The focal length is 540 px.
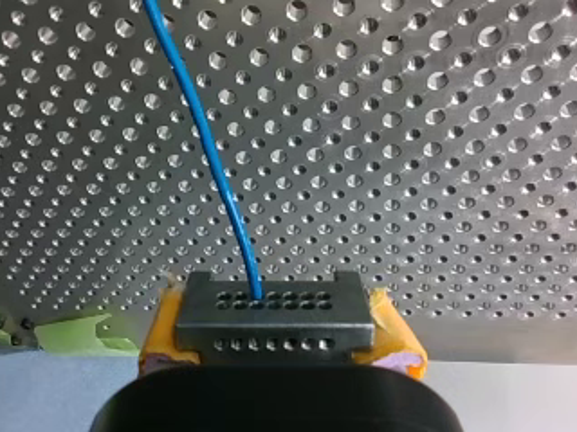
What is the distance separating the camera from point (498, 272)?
34.9cm

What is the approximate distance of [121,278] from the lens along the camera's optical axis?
0.400 m

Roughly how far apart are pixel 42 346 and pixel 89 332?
0.219 feet

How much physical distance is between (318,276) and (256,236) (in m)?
0.057

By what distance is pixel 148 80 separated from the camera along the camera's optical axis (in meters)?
0.270

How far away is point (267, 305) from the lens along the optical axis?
0.116 metres

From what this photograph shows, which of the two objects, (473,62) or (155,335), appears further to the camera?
(473,62)

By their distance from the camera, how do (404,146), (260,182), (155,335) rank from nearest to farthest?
(155,335)
(404,146)
(260,182)

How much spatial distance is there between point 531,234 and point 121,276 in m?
0.278

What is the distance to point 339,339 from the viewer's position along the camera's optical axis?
0.112 meters

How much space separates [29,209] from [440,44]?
27.1 centimetres

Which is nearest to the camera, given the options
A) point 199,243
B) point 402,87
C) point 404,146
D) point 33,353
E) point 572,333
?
point 402,87

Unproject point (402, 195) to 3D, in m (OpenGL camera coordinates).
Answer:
(0.064, 0.012, -0.309)

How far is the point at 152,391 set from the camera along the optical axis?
0.266 feet

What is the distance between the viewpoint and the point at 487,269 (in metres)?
0.351

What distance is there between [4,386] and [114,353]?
148mm

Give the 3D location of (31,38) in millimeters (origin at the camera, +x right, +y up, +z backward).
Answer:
(-124, 85, -260)

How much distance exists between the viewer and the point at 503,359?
1.390 ft

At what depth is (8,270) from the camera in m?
0.409

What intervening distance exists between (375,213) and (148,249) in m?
0.158

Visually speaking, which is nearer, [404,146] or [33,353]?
[404,146]

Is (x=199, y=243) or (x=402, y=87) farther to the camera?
(x=199, y=243)

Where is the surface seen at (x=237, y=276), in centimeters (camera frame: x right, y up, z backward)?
(-3.7, -4.3, -38.3)
